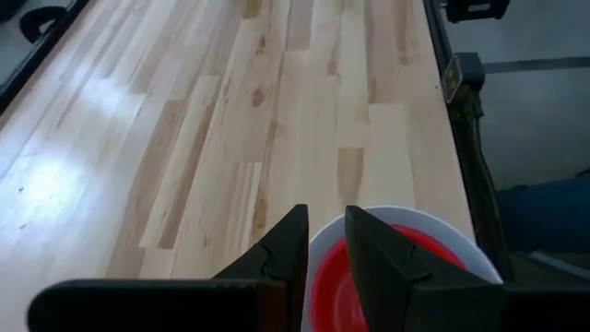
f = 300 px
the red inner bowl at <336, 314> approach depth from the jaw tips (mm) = 81
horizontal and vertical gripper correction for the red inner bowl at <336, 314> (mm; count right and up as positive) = +20, -129
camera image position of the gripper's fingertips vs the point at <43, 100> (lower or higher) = lower
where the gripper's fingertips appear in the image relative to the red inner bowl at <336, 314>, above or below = above
